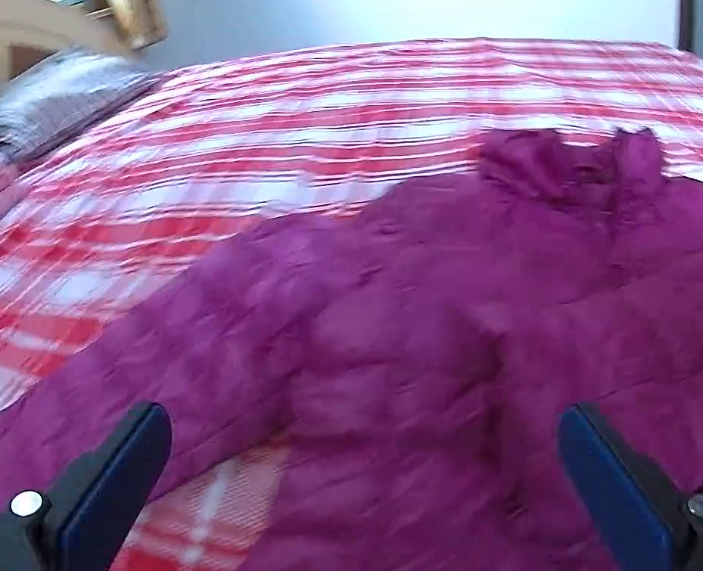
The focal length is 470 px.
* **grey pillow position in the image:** (x=55, y=104)
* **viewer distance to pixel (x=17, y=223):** 563 mm
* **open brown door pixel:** not visible
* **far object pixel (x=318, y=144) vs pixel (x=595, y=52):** pixel (x=595, y=52)
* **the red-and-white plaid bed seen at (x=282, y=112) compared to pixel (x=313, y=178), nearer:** pixel (x=313, y=178)
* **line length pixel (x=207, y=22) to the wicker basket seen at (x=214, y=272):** no wicker basket visible
